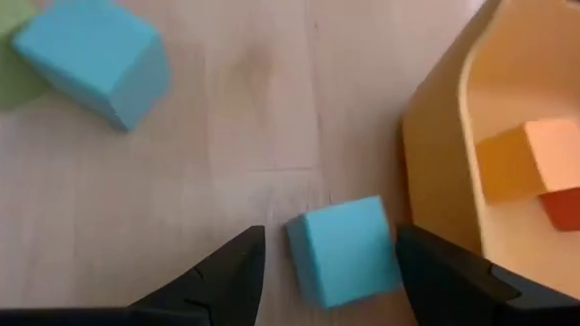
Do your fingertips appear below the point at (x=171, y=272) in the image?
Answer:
No.
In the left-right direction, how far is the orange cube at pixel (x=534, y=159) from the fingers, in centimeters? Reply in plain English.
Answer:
The side-to-side move that centers the gripper on the orange cube at pixel (x=534, y=159) is 8.3 cm right.
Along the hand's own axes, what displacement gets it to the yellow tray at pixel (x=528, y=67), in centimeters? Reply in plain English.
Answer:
In the gripper frame, the offset from the fingertips to the yellow tray at pixel (x=528, y=67) is 9.2 cm right, 5.4 cm up and 5.8 cm forward.
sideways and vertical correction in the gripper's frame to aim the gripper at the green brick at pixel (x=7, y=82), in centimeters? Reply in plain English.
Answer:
In gripper coordinates, pointing the fingers straight at the green brick at pixel (x=7, y=82) calls for a shift of 10.5 cm left and 5.0 cm up.
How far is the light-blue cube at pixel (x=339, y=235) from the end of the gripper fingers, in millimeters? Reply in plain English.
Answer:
Distance from the claw tips to the light-blue cube at pixel (x=339, y=235) is estimated at 6 mm.
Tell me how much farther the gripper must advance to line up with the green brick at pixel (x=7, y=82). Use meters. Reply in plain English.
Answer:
In the gripper's forward direction, the gap from the tips to the green brick at pixel (x=7, y=82) measures 0.015 m.
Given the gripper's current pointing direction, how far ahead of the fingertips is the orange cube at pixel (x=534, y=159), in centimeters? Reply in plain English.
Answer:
The remaining forward travel before the fingers are even with the orange cube at pixel (x=534, y=159) is 2.8 cm.
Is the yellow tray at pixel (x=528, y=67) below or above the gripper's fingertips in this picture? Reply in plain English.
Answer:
In the picture, the yellow tray at pixel (x=528, y=67) is above the gripper's fingertips.
